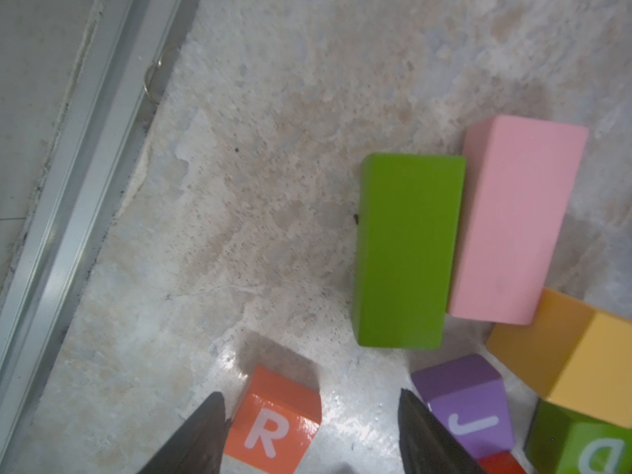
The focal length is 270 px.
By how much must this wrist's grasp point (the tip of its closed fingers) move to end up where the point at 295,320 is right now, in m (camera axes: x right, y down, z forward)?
(-0.008, -0.022, 0.012)

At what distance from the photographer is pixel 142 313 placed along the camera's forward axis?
4.23 inches

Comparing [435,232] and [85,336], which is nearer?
[435,232]

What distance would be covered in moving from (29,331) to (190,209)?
0.304 feet

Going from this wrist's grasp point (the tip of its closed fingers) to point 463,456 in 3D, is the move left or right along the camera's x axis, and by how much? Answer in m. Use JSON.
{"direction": "right", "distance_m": 0.036}

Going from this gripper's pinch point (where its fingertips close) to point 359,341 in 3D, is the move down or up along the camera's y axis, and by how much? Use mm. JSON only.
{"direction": "up", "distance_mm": 20}

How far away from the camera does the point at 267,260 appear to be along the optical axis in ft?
0.338

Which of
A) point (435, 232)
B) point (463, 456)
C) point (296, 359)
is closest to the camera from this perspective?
point (463, 456)

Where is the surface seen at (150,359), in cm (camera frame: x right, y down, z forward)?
(-7.0, 4.8, 11.0)

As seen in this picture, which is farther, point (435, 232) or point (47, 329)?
point (47, 329)

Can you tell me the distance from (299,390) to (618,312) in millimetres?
131

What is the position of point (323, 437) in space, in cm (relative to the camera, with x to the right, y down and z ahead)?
(0.3, 8.1, 11.2)

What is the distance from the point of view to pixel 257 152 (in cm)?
9.8

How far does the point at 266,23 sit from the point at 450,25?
2.39 inches

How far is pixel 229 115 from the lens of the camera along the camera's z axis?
9.6cm

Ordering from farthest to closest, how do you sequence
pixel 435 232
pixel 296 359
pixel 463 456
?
pixel 296 359
pixel 435 232
pixel 463 456

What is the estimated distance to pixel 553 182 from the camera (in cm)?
8.2

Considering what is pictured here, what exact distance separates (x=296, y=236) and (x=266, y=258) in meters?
0.015

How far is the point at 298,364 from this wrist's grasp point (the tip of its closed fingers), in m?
0.017

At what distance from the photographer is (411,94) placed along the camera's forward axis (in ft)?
0.307

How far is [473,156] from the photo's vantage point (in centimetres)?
8.8

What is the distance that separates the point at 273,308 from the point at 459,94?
0.100 m

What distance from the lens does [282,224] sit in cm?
10.1

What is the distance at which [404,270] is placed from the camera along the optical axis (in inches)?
3.41

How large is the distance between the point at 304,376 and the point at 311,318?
2.4 centimetres

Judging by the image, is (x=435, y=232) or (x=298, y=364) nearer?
(x=435, y=232)

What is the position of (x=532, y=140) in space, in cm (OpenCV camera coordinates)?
(6.5, -2.7, 8.1)
